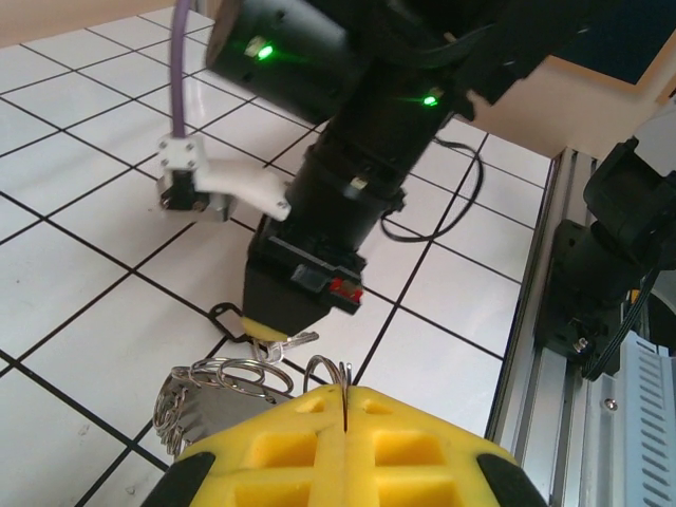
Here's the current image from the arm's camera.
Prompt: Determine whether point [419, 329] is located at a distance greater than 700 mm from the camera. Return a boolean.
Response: False

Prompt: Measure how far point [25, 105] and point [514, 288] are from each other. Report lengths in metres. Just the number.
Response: 0.563

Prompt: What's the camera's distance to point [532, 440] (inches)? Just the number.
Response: 11.9

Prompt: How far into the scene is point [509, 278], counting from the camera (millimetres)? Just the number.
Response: 417

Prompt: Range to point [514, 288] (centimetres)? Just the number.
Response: 40.6

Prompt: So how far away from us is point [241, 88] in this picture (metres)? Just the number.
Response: 0.188

